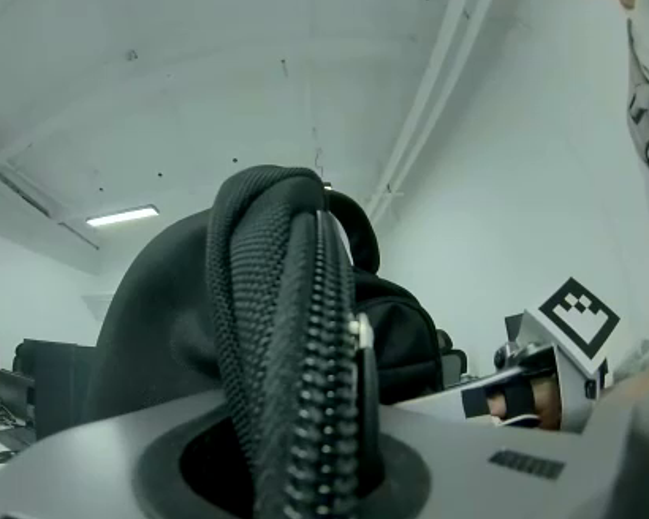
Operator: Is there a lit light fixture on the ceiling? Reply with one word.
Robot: Yes
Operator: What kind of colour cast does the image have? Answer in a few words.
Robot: A cool greenish tint
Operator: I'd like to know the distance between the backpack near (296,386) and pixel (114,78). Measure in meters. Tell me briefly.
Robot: Looks like 2.76 metres.
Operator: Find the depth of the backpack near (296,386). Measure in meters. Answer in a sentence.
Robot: The backpack near (296,386) sits about 0.07 metres away.
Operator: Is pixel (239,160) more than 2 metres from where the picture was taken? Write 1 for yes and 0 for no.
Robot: 1
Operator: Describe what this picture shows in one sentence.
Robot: A low, wide-angle view of a black fabric bag with a zipper close to the camera, with a device bearing a black-and-white square marker to the right, in a room with pale walls and a ceiling light.
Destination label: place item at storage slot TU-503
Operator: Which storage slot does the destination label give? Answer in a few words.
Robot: TU-503
